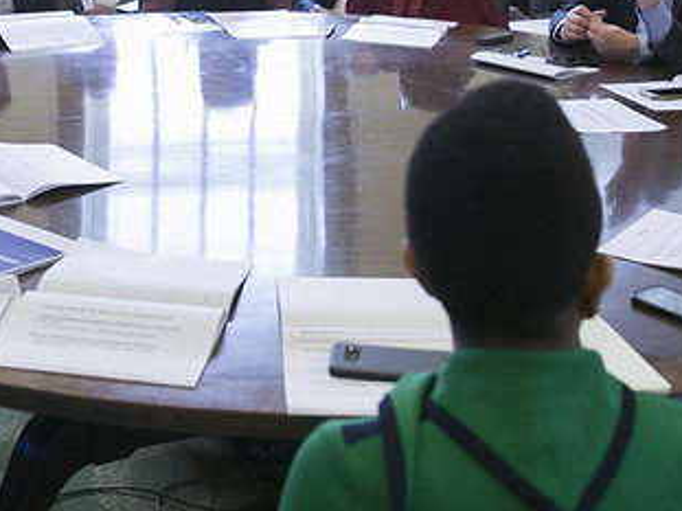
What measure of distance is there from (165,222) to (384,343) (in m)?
0.61

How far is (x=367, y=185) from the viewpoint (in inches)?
96.1

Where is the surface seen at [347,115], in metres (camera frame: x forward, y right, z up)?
(3.05, 0.01, 0.32)

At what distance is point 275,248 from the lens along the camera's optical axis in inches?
80.6

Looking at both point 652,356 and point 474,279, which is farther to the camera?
point 652,356

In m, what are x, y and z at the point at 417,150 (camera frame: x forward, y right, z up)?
(1.08, 0.06, 0.08)

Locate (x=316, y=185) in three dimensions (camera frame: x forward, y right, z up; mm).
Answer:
(2434, -45, 128)

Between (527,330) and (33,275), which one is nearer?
(527,330)

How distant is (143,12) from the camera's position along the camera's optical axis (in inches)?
200

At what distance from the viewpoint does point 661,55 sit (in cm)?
373

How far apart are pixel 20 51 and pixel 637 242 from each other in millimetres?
2318

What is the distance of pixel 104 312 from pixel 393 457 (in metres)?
0.80

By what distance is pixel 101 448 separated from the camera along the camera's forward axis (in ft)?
7.08

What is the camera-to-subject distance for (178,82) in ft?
11.2

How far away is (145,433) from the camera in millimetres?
2098

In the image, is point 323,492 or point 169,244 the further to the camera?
point 169,244

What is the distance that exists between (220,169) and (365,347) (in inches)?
38.5

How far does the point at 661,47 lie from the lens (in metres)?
3.69

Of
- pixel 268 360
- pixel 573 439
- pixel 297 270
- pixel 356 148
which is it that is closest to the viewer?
pixel 573 439

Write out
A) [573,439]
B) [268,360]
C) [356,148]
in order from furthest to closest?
[356,148] > [268,360] > [573,439]

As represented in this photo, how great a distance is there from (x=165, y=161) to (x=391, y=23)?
6.66ft

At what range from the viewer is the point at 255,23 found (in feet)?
14.8

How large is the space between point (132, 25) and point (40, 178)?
2228 mm
